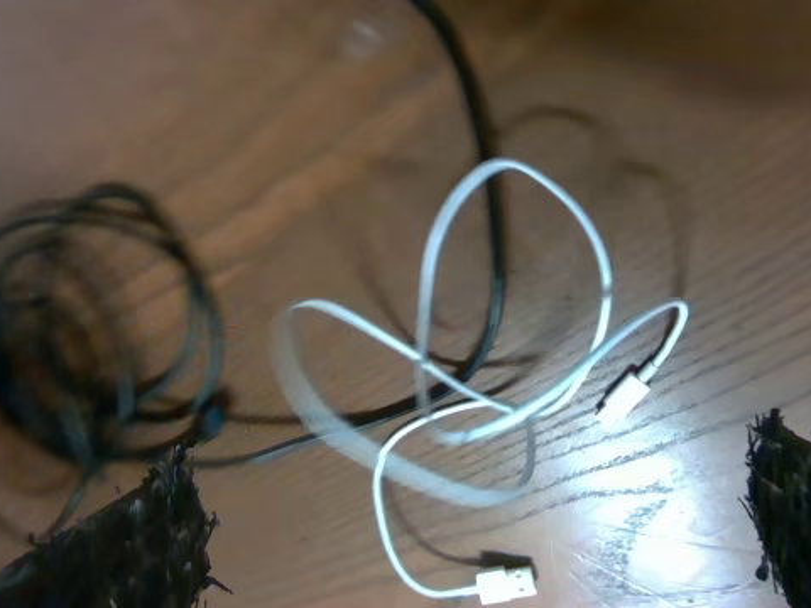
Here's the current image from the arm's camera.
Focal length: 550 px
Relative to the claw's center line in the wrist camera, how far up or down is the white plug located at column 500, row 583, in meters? 0.154 down
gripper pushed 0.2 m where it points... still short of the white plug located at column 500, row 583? no
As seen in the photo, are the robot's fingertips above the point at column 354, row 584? yes
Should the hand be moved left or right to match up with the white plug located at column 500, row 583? right
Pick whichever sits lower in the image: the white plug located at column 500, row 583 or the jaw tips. the white plug located at column 500, row 583
